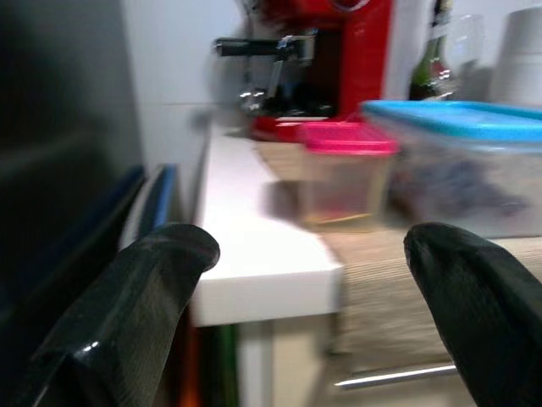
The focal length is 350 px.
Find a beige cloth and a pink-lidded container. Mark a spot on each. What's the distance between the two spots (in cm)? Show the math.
Beige cloth: at (384, 320), depth ≈ 23.1 cm
Pink-lidded container: at (349, 156), depth ≈ 23.3 cm
Difference across the image ≈ 11.1 cm
Depth difference = 23.3 - 23.1 = 0.2 cm
Total distance = √(difference across the image² + depth difference²) = √(11.1² + 0.2²) = 11.1 cm
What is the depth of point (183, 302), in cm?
9.1
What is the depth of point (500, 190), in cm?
23.0
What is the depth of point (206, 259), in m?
0.10
